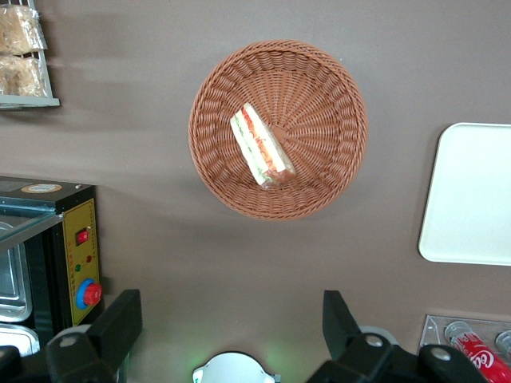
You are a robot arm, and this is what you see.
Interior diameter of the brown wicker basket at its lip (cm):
27.3 centimetres
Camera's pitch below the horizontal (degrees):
75 deg
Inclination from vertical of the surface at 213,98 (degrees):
29 deg
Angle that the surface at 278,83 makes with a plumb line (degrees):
87 deg
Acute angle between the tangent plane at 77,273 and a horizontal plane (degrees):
88 deg
